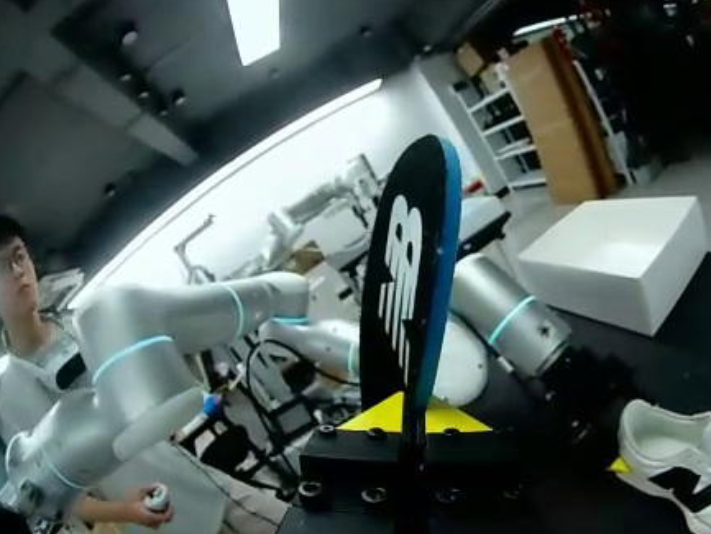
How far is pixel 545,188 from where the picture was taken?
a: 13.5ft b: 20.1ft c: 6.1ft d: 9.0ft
a: 13.5ft
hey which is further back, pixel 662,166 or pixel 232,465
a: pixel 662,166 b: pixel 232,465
a: pixel 662,166
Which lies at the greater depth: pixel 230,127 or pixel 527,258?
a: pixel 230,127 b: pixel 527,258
a: pixel 230,127
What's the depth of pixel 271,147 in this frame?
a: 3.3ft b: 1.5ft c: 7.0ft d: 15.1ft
d: 15.1ft
